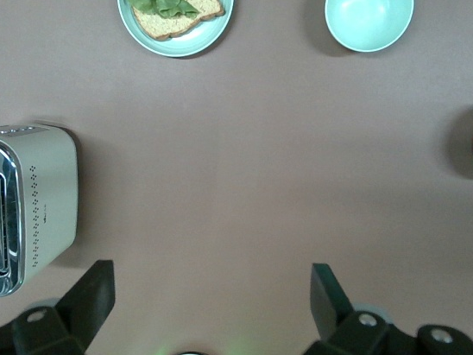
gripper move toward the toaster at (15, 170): Left 299 millimetres, up 13 millimetres, forward 308 millimetres
